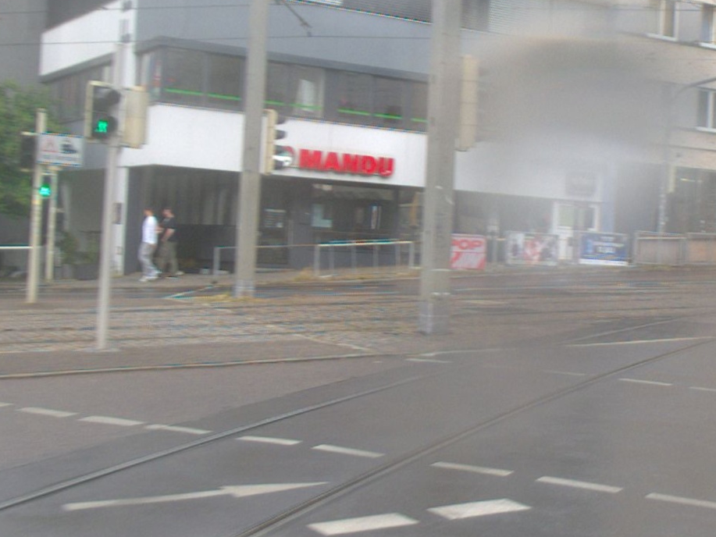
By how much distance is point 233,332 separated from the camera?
16.1 meters

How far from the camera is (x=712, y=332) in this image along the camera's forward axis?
1570 centimetres

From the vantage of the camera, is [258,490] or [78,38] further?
[78,38]

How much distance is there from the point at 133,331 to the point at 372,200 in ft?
71.9

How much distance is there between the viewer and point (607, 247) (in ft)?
121

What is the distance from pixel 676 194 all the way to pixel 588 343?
3089 cm

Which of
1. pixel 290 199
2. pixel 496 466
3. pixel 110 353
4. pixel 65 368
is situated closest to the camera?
pixel 496 466

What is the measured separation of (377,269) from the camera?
110 ft

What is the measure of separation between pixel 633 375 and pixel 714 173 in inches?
1306

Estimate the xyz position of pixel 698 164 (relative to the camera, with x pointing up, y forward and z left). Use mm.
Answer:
(3370, 42305, -11609)

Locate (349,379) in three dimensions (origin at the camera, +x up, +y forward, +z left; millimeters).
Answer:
(-983, 11822, 72)

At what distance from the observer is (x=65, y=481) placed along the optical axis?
738 centimetres

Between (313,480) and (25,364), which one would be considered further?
(25,364)

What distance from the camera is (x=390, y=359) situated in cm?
1326

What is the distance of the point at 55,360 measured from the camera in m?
12.9

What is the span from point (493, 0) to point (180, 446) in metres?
31.5

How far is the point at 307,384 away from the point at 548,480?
4.37m

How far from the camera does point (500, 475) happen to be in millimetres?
7454

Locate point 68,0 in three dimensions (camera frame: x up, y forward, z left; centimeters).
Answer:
(827, 4116, 933)

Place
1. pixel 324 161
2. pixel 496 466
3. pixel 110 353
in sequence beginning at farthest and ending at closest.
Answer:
pixel 324 161
pixel 110 353
pixel 496 466

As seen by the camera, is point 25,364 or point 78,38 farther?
point 78,38

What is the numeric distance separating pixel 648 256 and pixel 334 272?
10353 mm

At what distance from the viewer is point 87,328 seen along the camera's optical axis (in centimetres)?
1671
